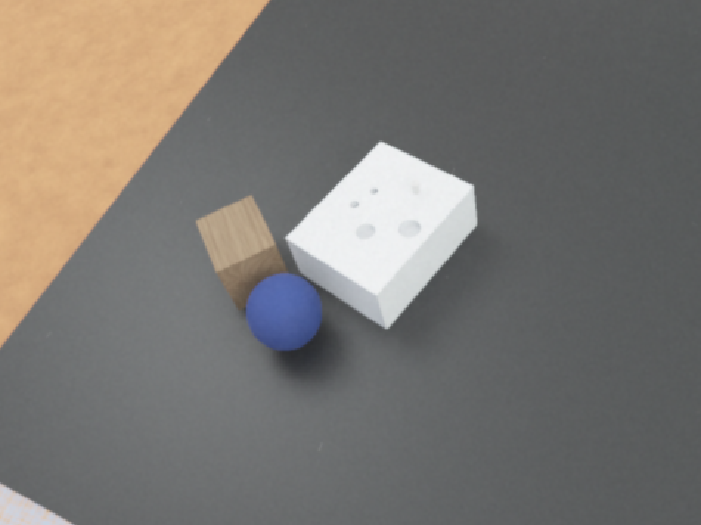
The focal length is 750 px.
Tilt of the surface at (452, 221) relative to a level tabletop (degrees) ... 89
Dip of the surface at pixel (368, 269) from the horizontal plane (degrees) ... 0
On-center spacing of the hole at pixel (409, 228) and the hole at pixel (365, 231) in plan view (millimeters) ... 25
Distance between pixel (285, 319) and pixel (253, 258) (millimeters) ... 46
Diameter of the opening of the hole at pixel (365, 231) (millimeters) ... 12
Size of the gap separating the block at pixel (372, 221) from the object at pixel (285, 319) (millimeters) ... 11
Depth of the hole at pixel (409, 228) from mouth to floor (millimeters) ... 6
